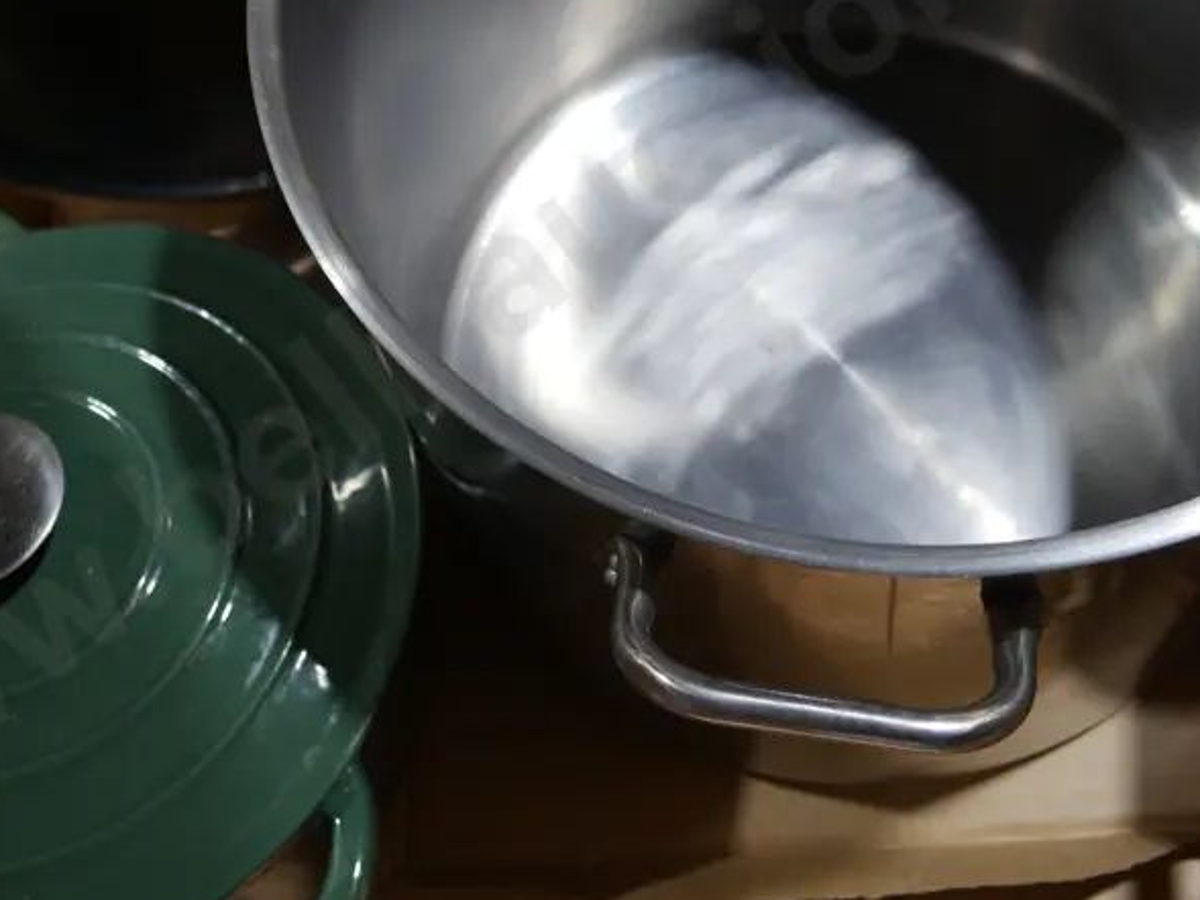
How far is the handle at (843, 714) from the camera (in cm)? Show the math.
Edge pixels: (610, 624), (1038, 673)
Actual size ≈ 10.0 cm
Apparent size = √((1038 - 610)² + (673 - 624)²) = 431 px
Focal length ≈ 1690 px
Distance = focal length × actual size / apparent size = 1690 × 10.0 / 431 = 39.2 cm
